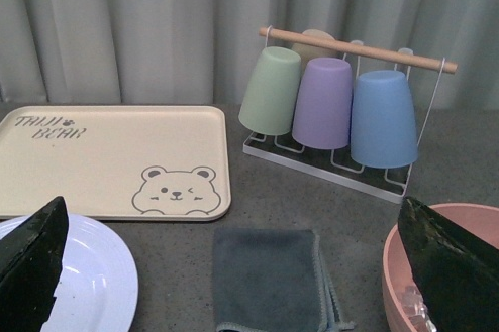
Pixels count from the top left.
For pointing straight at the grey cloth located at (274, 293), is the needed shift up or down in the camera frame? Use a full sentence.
For the jaws to point directly at the grey cloth, the camera frame direction is down.

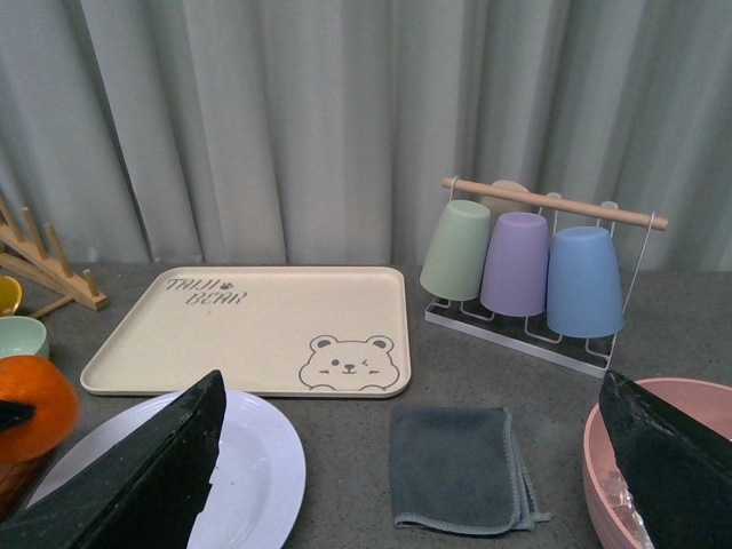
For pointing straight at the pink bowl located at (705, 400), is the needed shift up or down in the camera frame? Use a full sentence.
For the jaws to point directly at the pink bowl, the camera frame direction is down.

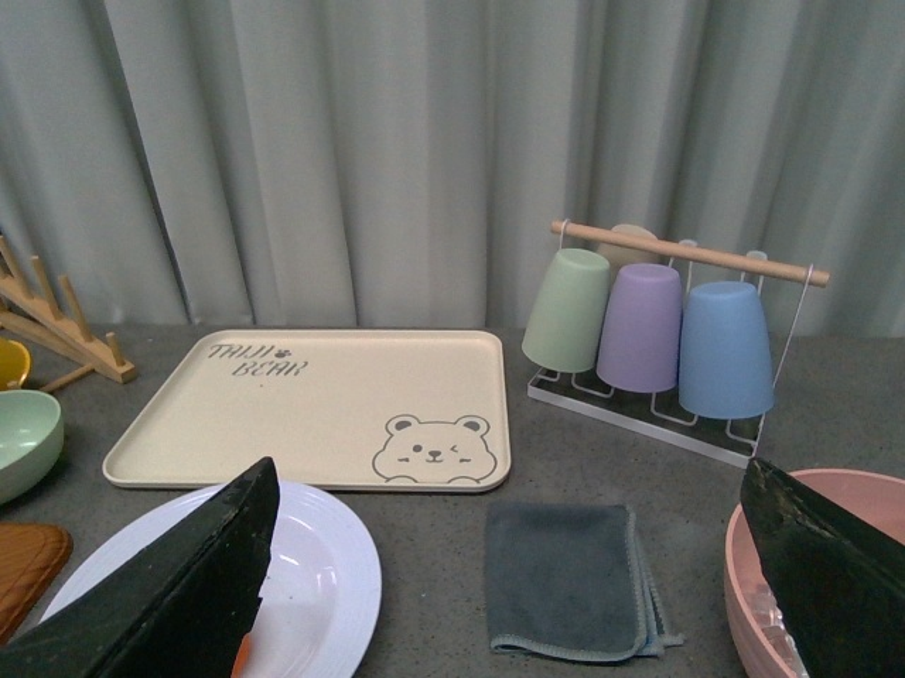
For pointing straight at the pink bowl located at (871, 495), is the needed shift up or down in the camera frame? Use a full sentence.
For the jaws to point directly at the pink bowl, the camera frame direction is down.

